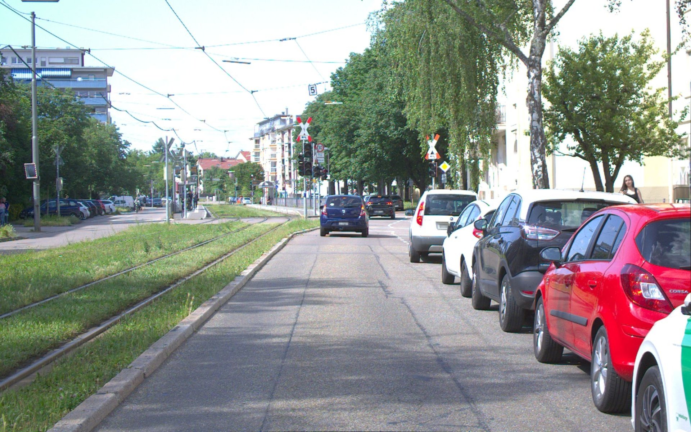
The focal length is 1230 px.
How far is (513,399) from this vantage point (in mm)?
9269

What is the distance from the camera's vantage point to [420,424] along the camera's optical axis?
820 cm

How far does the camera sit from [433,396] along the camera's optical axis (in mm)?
9480

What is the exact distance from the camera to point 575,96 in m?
42.1

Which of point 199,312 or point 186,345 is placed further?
point 199,312

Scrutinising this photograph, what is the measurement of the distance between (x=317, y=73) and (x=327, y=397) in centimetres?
3925

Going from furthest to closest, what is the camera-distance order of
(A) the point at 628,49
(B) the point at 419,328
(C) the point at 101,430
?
(A) the point at 628,49, (B) the point at 419,328, (C) the point at 101,430

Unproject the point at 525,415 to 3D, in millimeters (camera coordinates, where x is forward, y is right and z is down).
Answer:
(8595, 1272, 1414)

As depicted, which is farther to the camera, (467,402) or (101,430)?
(467,402)

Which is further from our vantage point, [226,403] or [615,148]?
[615,148]

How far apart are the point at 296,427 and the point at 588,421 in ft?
6.71

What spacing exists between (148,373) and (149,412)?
3.94 feet

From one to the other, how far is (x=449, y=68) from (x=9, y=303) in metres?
23.9

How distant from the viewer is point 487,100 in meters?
41.0

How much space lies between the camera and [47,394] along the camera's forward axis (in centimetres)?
923

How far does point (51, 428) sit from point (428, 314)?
856 centimetres

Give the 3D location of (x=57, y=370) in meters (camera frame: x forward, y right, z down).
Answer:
(10.45, -2.42, 1.34)

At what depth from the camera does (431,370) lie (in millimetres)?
10711

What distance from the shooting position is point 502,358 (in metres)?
11.5

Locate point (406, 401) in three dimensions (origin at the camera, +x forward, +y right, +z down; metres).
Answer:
(9.03, 0.47, 1.38)

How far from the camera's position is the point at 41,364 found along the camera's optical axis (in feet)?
36.3

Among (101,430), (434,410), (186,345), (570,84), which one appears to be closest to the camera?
(101,430)

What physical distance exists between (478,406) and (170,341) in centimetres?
404
